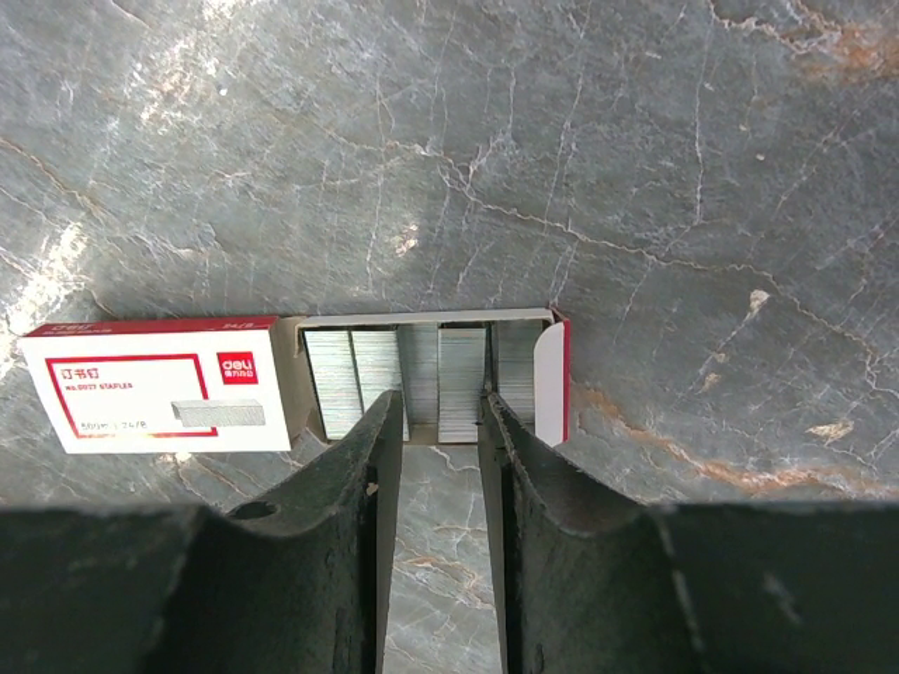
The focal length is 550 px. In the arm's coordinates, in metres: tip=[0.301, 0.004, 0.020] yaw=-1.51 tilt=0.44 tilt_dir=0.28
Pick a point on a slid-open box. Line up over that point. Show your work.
Slid-open box: at (183, 385)
Going straight down, the gripper lands at: (442, 387)
Offset right in the picture ≈ -0.072 m
Offset up in the picture ≈ 0.003 m
Picture right, in the arm's axes = (cos(yaw), sin(yaw)) = (cos(-1.51), sin(-1.51)) = (0.061, -0.998)
Picture up, in the arm's axes = (-sin(yaw), cos(yaw)) = (0.998, 0.061)
Move = offset right × picture right + offset up × picture up = -0.072 × (0.061, -0.998) + 0.003 × (0.998, 0.061) = (-0.001, 0.072) m
Goal = tip + move = (0.301, 0.004) + (-0.001, 0.072) = (0.300, 0.076) m
Length of the move = √((-0.001)² + 0.072²) = 0.072 m
Lined up before the move (within 0.02 m)? 0.072 ≥ 0.02, so no
